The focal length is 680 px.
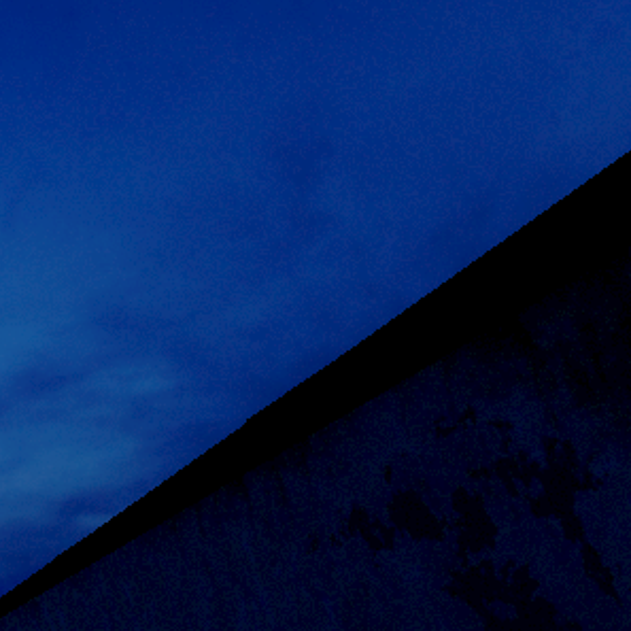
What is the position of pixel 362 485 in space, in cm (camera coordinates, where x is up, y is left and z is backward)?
(-93, -25, -357)

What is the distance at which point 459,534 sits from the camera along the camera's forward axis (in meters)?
3.03

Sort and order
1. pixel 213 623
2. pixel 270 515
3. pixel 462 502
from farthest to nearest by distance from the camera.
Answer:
pixel 213 623
pixel 270 515
pixel 462 502

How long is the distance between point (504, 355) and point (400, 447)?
31.4 inches

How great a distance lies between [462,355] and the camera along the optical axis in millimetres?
2996

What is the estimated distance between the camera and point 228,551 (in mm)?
4774

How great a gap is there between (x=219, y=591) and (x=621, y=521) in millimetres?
3349

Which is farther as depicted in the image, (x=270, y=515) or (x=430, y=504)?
(x=270, y=515)

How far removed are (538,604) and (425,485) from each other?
73 centimetres

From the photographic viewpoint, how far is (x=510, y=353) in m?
2.79

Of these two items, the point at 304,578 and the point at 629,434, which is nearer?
the point at 629,434

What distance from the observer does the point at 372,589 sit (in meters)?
3.53

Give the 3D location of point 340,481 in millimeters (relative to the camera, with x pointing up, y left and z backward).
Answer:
(-938, -146, -3713)

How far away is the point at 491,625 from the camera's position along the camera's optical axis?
9.50 ft

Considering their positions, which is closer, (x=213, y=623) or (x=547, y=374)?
(x=547, y=374)

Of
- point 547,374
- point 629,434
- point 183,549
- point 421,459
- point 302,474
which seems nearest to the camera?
point 629,434

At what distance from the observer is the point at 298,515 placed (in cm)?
405

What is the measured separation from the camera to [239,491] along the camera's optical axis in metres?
4.61

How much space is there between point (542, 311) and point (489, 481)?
0.78m

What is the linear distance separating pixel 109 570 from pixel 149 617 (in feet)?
3.23

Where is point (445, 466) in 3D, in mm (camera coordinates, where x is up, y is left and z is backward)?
(-714, -604, -3092)

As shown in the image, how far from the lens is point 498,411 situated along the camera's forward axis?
284 centimetres

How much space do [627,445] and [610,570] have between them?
488 millimetres
